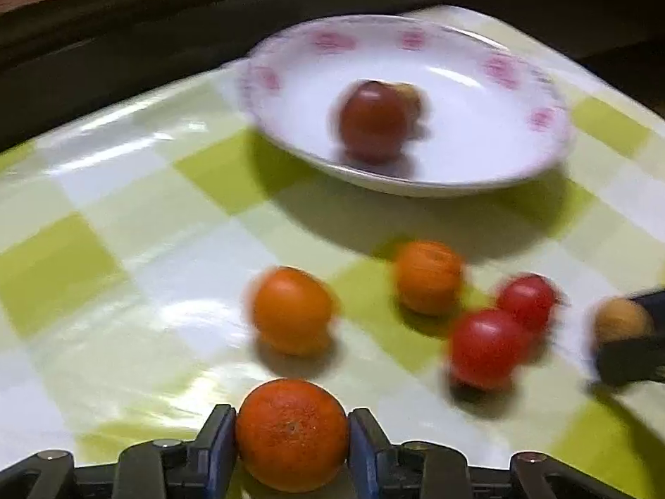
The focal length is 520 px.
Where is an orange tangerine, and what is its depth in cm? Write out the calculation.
Location: (291, 442)
Edges: (292, 379), (292, 493)
Apparent size = 493 - 379 = 114 px
Real size ≈ 3.2 cm
Distance from the camera = focal length · real size / apparent size = 520 · 3.2 / 114 = 14.6 cm
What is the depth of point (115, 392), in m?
0.182
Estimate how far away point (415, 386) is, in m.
0.187
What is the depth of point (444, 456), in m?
0.099
